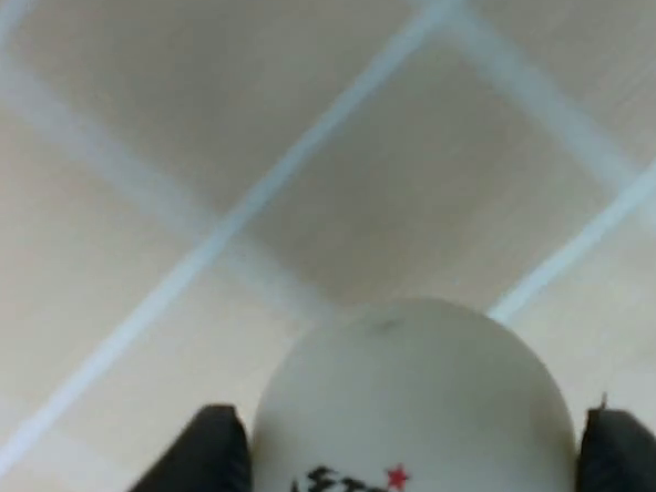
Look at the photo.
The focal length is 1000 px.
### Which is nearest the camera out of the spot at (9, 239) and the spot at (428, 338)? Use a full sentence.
For the spot at (9, 239) versus the spot at (428, 338), closer to the camera is the spot at (428, 338).

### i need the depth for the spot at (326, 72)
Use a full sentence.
The spot at (326, 72) lies at roughly 5.3 inches from the camera.

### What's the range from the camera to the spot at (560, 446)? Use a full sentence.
The estimated depth of the spot at (560, 446) from the camera is 4.3 inches.

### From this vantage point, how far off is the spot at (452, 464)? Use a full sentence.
The distance between the lens and the spot at (452, 464) is 3.9 inches.

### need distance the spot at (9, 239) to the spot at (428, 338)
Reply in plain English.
Straight-line distance, the spot at (9, 239) to the spot at (428, 338): 2.8 inches.

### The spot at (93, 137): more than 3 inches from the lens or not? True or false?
True.

